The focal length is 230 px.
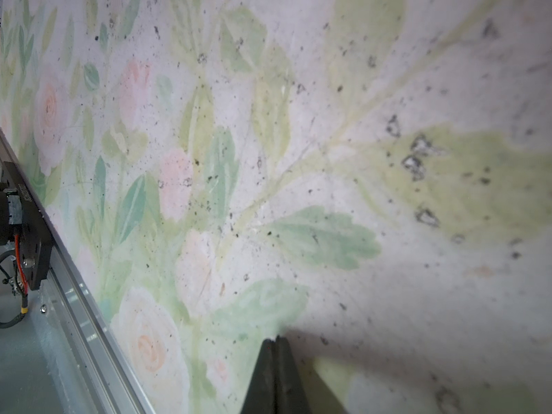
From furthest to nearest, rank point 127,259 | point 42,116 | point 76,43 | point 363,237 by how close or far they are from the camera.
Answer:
1. point 42,116
2. point 76,43
3. point 127,259
4. point 363,237

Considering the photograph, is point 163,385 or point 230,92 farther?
point 163,385

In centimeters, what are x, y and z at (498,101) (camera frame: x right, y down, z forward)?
(5.9, -2.6, 6.4)

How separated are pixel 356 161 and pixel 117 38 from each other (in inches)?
7.89

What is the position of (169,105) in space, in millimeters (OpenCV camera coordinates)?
(-63, -56, 141)

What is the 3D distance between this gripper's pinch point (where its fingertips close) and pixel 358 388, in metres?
0.034

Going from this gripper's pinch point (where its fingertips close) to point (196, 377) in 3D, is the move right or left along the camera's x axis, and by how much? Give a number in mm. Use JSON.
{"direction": "left", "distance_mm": 42}

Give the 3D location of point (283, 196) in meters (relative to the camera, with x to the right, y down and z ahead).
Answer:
(0.003, -0.004, 0.098)

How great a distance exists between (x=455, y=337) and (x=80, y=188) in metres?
0.273

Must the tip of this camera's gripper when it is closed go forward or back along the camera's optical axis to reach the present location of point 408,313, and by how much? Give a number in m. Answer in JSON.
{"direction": "back", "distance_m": 0.020}

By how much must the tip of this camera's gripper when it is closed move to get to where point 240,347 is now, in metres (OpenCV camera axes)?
(-0.015, 0.007, 0.016)

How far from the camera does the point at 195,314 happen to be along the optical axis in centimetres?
12.4

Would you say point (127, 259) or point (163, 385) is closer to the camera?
point (163, 385)

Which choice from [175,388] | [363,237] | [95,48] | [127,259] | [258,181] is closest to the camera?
[363,237]

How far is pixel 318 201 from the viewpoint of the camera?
0.293 feet

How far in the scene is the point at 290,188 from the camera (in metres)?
0.096

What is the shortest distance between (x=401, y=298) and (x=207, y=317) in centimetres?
9.3

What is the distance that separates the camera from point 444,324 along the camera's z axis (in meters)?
0.067

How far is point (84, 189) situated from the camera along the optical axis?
204mm

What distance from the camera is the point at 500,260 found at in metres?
0.062

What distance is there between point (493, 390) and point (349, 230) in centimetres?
5.5

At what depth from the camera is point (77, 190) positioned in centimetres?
21.2

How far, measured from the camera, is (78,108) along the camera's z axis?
21.3 centimetres

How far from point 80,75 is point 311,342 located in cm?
27.5

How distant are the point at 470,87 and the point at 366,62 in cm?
3.2

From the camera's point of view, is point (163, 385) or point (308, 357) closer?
point (308, 357)

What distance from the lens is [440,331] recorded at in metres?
0.068
